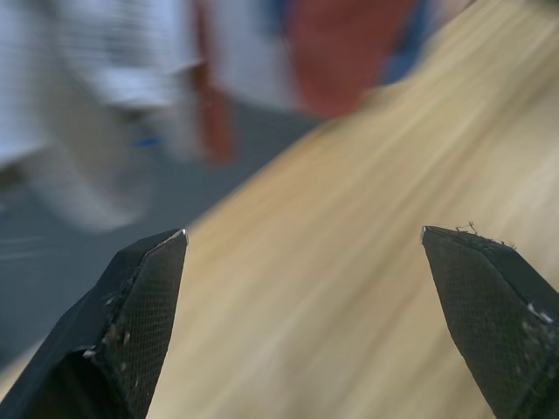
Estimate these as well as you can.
1. Guess how far the point at 485,367 is from the lens. (in inches)
2.9in
2. What is the depth value of the point at 307,145? (in inches)
11.4in
3. How far apart, point to point, are the point at 446,143 and the point at 307,145? (in inches)
5.1in
